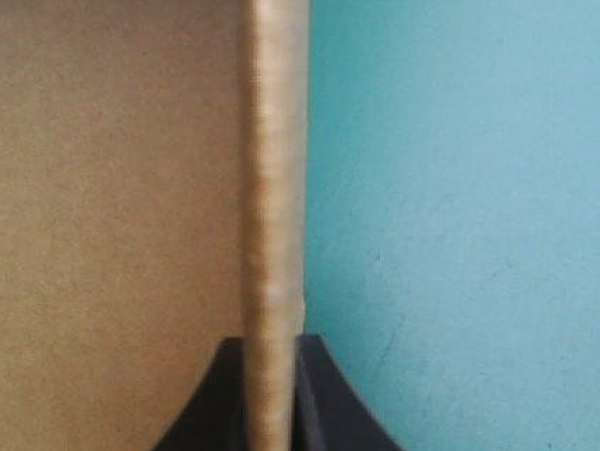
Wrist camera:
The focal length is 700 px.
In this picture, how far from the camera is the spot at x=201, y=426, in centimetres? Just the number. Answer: 9
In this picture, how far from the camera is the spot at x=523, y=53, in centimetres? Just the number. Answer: 38
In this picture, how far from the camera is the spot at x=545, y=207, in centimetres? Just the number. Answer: 35
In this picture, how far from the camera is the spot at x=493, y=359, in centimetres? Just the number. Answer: 34
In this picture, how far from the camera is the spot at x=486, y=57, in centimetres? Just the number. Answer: 38
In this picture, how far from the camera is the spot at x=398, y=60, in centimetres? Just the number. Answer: 39
